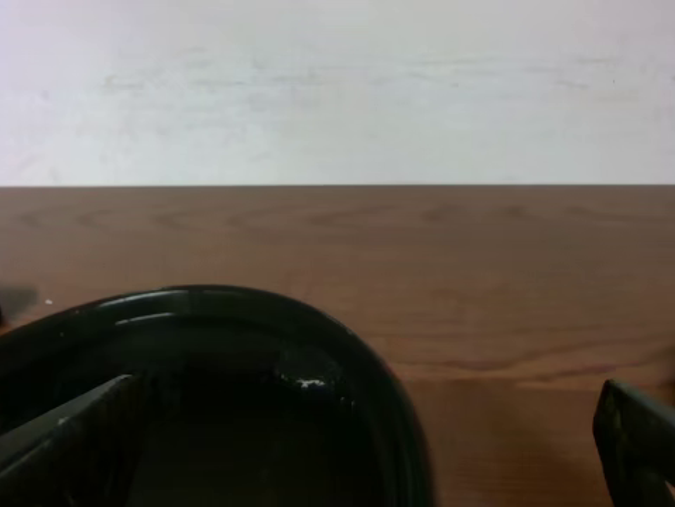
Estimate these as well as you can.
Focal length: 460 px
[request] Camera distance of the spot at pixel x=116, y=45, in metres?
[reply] About 0.573 meters.
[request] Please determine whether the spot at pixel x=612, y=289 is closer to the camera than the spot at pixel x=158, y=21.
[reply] Yep.
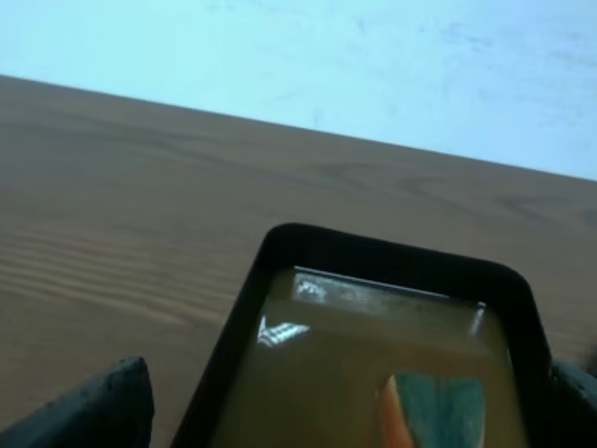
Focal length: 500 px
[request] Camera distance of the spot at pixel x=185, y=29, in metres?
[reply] About 0.549 meters.
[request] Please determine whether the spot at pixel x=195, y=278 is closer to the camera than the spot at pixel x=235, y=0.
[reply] Yep.
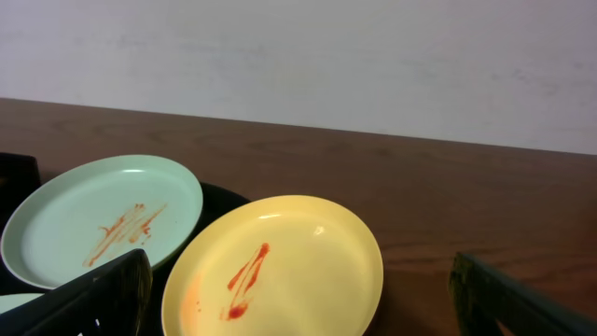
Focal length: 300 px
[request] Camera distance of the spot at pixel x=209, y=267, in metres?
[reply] About 0.282 meters.
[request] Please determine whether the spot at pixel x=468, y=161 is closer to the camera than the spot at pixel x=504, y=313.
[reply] Nope.
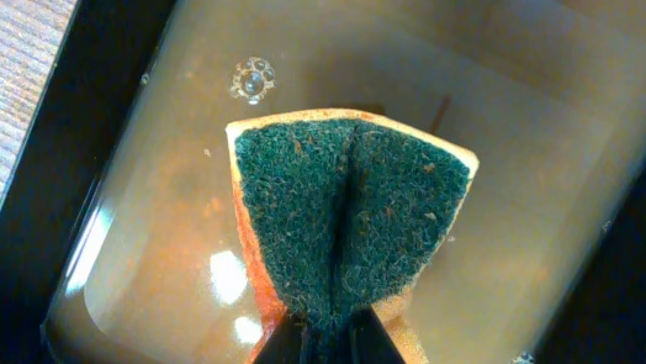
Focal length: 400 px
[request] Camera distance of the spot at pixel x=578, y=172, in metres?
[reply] About 0.143 meters.
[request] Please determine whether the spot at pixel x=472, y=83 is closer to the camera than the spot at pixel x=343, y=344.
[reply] Nope.
